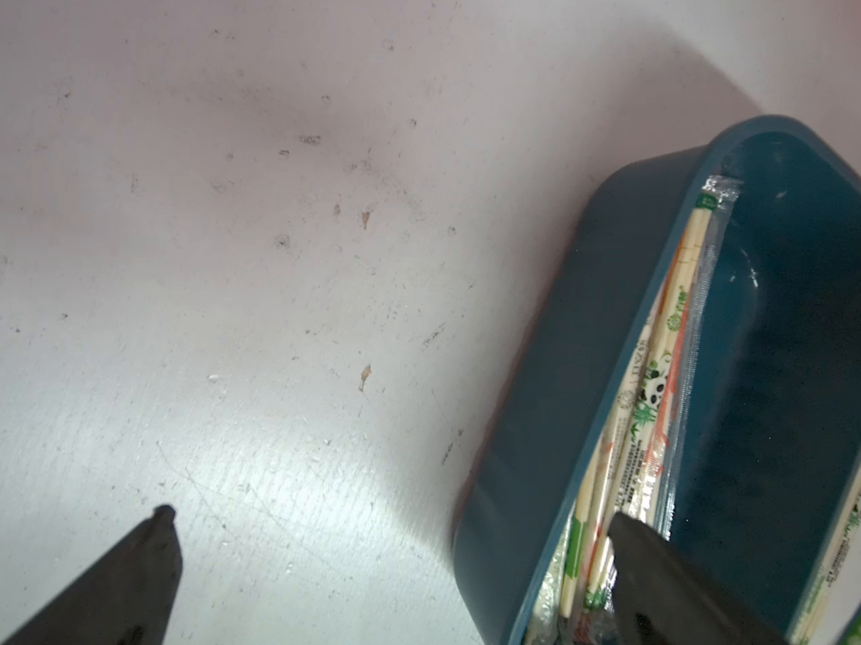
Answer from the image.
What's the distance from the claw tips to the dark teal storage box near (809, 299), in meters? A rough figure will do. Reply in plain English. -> The gap is 0.28 m.
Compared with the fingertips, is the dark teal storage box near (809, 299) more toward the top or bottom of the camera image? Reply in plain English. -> The dark teal storage box near (809, 299) is nearer the top of the camera image than the fingertips.
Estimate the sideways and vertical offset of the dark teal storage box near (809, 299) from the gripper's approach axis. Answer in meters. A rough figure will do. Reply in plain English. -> The gripper should go 0.23 m right and 0.03 m down.
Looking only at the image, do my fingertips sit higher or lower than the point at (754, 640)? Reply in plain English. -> The fingertips are higher in the image.
